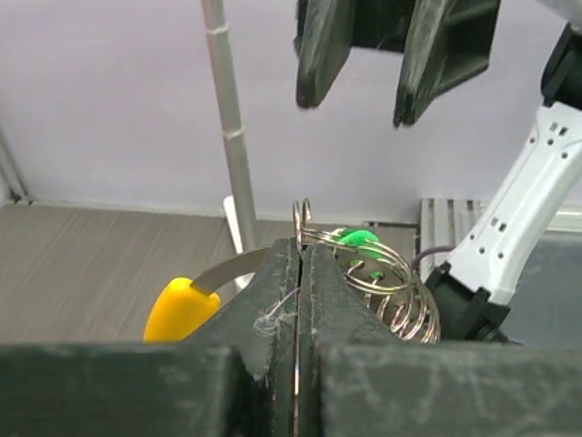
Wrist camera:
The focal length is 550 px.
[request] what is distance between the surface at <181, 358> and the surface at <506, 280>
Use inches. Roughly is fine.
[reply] 21in
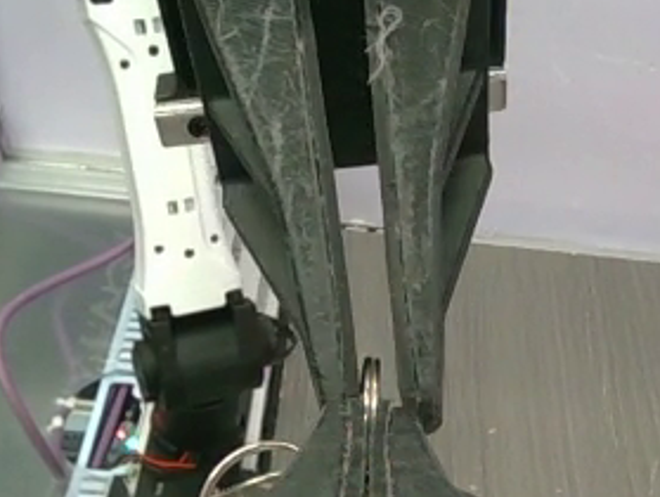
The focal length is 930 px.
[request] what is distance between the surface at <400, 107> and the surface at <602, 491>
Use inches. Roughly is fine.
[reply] 23in
